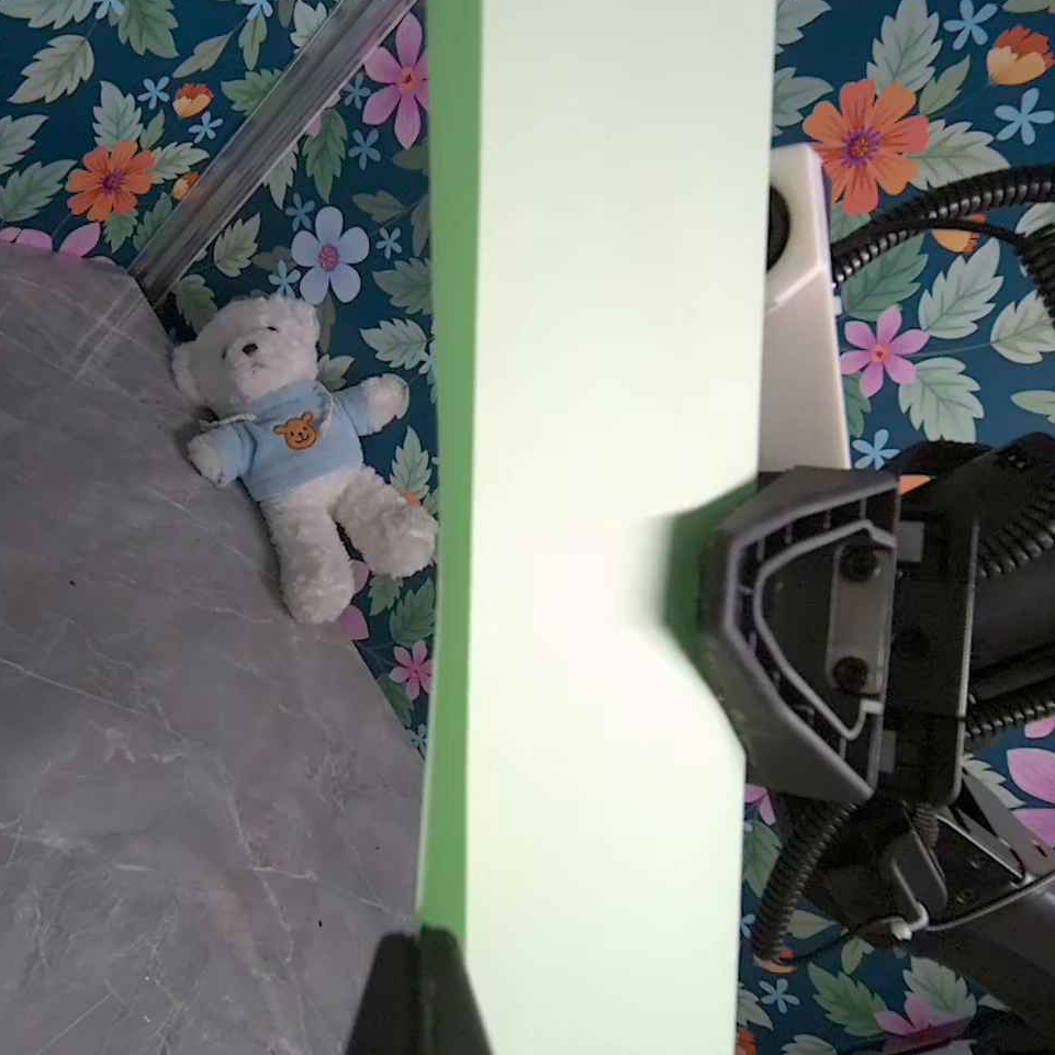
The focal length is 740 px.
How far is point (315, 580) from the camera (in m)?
0.680
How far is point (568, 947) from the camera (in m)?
0.116
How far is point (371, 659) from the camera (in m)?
0.837
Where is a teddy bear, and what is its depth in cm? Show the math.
Pixel: (283, 433)
Edge pixels: (222, 308), (399, 577)
Size in pixels = √((399 - 222)² + (577 - 308)²) = 322 px
Real size ≈ 30.1 cm
Depth = focal length · real size / size in pixels = 740 · 30.1 / 322 = 69.2 cm
